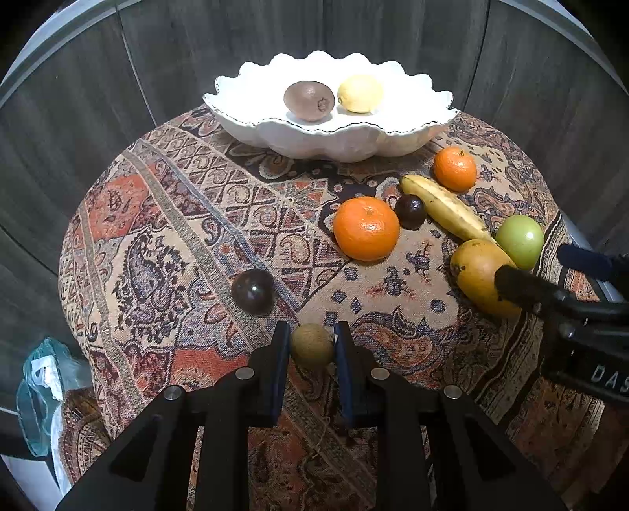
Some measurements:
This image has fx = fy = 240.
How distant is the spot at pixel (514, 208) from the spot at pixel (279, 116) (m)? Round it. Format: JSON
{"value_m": 0.30}
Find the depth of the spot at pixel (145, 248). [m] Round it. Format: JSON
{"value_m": 0.18}
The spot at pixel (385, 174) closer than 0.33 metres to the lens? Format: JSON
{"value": true}
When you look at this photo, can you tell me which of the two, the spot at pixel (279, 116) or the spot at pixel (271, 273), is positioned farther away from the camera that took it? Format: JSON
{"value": "spot at pixel (279, 116)"}
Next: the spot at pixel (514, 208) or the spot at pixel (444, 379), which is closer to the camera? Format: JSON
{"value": "spot at pixel (444, 379)"}
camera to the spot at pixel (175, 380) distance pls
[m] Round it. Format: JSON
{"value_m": 0.13}
